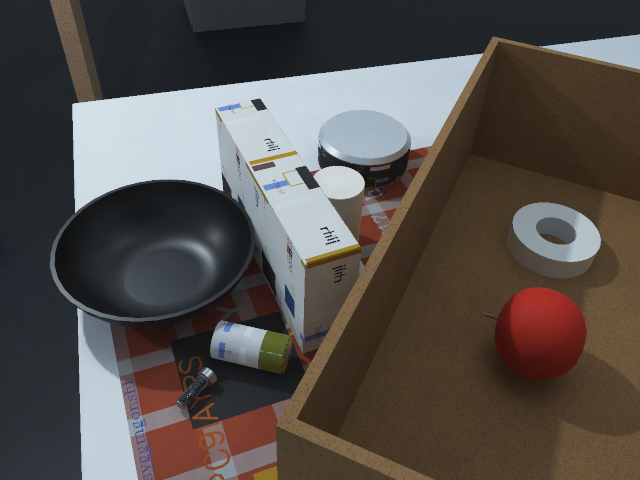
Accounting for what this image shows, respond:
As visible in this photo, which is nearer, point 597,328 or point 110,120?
point 597,328

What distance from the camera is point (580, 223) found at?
0.500 meters

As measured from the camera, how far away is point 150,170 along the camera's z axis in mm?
565

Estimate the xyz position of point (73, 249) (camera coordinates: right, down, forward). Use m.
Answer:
(-0.183, 0.007, 0.453)

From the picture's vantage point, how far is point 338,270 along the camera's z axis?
0.378 meters

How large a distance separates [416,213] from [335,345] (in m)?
0.136

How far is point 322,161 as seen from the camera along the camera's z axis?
0.559m

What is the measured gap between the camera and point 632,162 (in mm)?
531

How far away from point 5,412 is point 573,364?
108.1 centimetres

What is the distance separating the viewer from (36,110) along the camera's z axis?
183.9cm

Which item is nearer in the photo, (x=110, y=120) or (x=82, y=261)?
(x=82, y=261)

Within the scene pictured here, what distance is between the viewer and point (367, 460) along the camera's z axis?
24.6 centimetres

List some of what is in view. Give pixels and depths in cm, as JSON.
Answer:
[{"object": "bolt", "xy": [196, 387], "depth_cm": 39.3}, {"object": "battery", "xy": [251, 346], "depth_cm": 40.0}]

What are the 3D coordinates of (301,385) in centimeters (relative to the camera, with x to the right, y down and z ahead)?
(-0.8, 6.4, 27.0)

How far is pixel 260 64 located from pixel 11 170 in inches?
34.38

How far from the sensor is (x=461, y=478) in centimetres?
36.3

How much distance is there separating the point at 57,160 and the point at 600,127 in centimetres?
150.1

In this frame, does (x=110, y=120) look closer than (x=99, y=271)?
No
